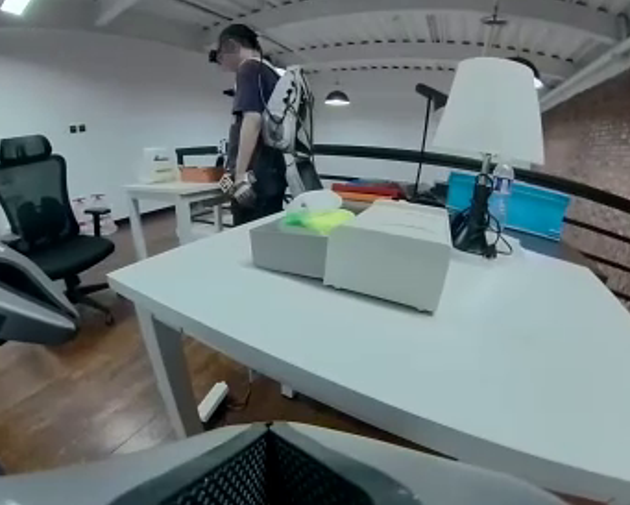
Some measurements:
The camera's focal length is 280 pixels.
the surface at x=176, y=198 camera depth ... 1.27m.
extra camera distance the surface at x=137, y=117 compared to the surface at x=466, y=415 ... 3.11m.
which nearer the surface at x=496, y=180 or the surface at x=54, y=82 ... The surface at x=496, y=180.
viewer distance to the surface at x=96, y=154 ... 2.89m.
the surface at x=74, y=198 camera depth ... 2.70m.
measured distance the surface at x=96, y=154 to the surface at x=54, y=82 ... 1.06m.
distance between the surface at x=74, y=198 and the surface at x=176, y=198 ... 2.71m.
